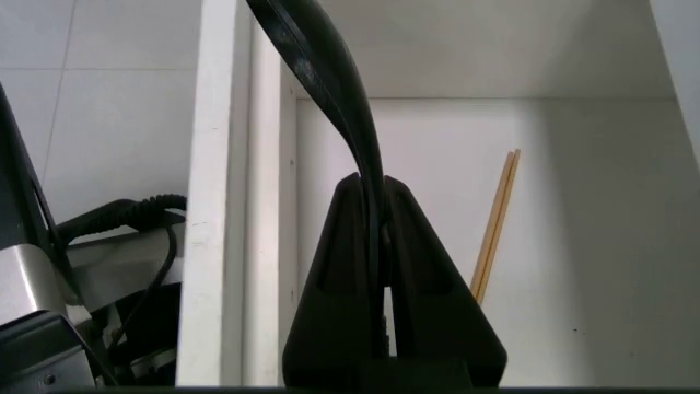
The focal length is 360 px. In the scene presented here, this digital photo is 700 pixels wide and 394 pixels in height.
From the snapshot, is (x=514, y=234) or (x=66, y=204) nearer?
(x=514, y=234)

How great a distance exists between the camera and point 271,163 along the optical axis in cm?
18.8

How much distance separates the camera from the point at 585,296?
0.329 meters

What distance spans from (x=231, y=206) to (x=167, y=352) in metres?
0.406

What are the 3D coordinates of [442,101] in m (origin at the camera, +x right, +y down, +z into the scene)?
(0.103, -0.103, 0.379)

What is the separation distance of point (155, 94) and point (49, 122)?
0.220 m

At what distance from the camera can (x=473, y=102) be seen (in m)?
0.379

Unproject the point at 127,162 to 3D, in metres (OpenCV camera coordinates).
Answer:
(-0.442, -0.071, 0.717)

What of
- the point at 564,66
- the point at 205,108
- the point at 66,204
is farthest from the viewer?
the point at 66,204

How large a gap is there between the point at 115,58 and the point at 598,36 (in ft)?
2.899

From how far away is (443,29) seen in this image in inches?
10.74

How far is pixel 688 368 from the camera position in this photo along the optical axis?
313mm

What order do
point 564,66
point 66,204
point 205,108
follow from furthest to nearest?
point 66,204 → point 564,66 → point 205,108

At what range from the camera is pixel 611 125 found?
37.2 cm

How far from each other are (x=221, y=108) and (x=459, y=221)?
0.256 meters

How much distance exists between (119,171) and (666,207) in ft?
2.815

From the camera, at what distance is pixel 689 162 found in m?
0.360

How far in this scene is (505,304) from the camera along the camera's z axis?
328mm

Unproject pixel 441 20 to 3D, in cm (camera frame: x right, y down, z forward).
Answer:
(7.1, -13.3, 26.4)

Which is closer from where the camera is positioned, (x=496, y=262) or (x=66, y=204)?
(x=496, y=262)

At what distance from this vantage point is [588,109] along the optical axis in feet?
1.235

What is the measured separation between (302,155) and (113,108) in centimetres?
61.3

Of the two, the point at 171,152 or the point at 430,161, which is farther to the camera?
the point at 171,152
